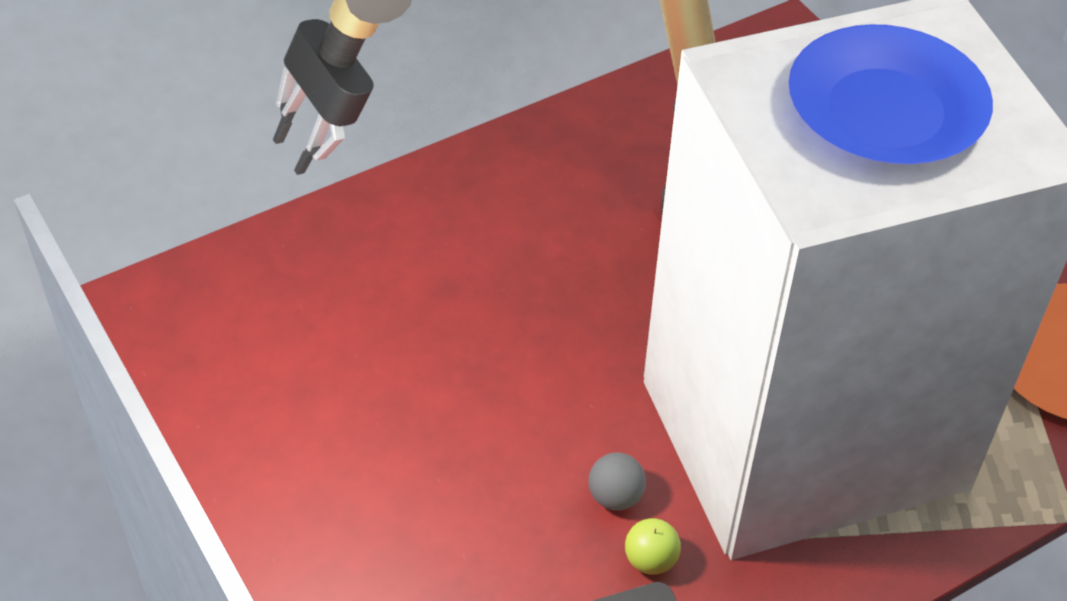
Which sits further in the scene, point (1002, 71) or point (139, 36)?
point (139, 36)

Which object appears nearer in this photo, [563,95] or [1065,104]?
[563,95]

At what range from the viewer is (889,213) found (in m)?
1.464

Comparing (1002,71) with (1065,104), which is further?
(1065,104)

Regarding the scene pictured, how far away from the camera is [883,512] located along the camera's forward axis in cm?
188.3

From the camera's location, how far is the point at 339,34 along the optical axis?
179.7 cm

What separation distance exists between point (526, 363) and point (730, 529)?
0.362 metres

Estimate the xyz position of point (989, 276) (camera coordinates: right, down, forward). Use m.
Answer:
(0.445, -0.023, 1.573)

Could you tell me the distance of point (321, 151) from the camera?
1.897 metres

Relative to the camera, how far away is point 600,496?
1854mm

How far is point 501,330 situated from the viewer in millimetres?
2058

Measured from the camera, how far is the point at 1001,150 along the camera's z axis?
4.986ft

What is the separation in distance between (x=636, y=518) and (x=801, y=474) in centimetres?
22.6

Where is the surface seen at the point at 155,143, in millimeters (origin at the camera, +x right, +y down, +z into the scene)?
(-817, -341, 3489)

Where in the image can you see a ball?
(616,481)

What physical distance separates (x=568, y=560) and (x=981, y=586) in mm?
1250

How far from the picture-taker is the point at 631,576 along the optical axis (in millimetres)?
1833

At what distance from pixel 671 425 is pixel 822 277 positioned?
0.501m
